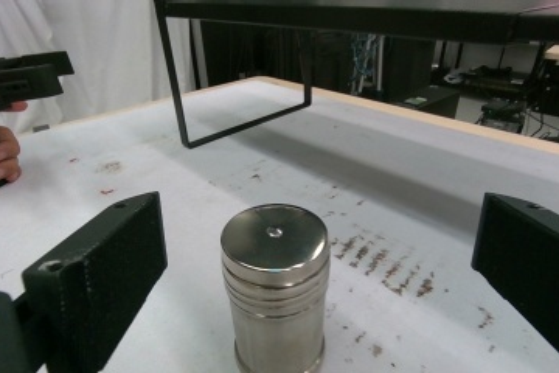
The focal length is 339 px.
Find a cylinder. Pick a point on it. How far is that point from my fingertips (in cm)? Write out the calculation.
Where the fingertips would meet: at (313, 205), depth ~ 11.2 cm
Cylinder: at (274, 286), depth ~ 11.6 cm
Ahead = object depth - fingertip depth = 11.6 - 11.2 = 0.4 cm
Right of the fingertips ~ -1.3 cm
Down from the fingertips ~ 2.8 cm
Straight-line distance = sqrt(ahead**2 + right**2 + down**2) = sqrt(0.4**2 + (-1.3)**2 + 2.8**2) = 3.1 cm
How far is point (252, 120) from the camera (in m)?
0.45
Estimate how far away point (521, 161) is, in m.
0.34
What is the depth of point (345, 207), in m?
0.28
